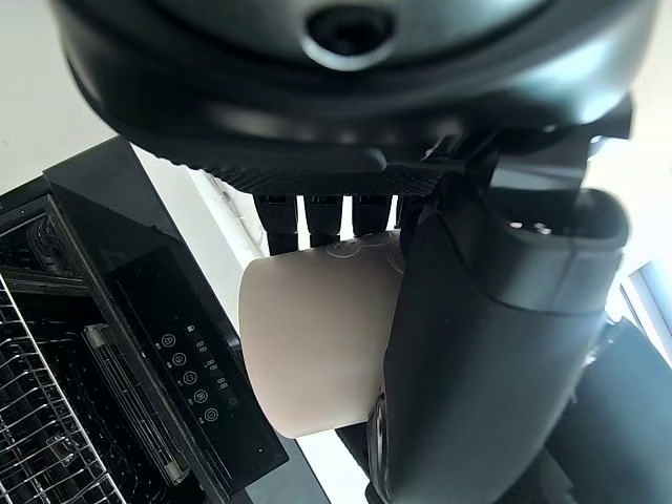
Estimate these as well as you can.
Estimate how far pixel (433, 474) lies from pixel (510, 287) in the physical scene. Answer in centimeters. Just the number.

5.1

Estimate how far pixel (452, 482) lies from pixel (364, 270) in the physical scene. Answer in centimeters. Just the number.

5.9

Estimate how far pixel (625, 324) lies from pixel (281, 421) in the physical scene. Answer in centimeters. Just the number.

10.4

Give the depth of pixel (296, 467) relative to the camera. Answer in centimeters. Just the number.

35.2

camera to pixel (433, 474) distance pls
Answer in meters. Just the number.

0.075

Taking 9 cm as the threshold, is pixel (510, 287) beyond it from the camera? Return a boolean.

False

